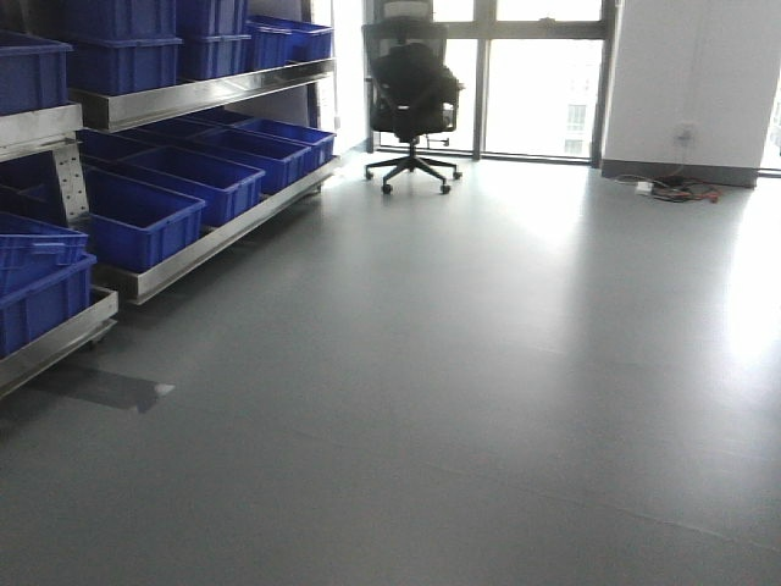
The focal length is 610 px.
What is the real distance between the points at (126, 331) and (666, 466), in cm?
177.4
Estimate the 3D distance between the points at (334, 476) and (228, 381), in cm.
51.8
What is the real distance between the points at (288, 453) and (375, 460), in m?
0.22
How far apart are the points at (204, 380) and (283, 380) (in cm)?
24.6
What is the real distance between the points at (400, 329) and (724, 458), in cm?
102.4
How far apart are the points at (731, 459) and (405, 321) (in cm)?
104.6
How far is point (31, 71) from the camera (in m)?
1.50
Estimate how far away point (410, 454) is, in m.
1.48
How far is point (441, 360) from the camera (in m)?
1.90
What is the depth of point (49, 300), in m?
1.57
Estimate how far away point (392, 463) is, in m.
1.46
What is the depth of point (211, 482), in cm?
141.8
